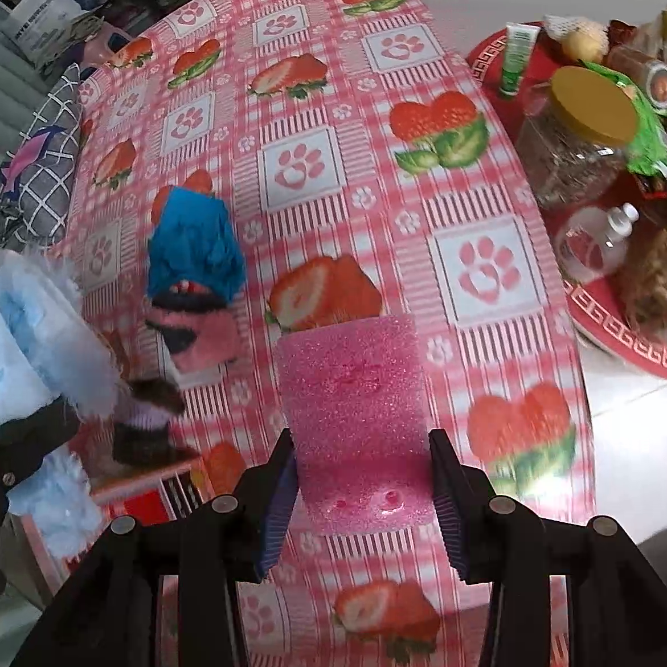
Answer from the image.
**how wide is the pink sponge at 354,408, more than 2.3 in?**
No

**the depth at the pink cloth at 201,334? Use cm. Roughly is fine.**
~22 cm

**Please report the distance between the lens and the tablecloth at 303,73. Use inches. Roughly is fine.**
~11 in

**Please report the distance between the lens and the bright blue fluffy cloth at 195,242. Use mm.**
~229 mm

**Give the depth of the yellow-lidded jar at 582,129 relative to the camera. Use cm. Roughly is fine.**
~24 cm

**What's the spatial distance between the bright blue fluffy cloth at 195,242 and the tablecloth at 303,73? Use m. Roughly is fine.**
~0.22 m

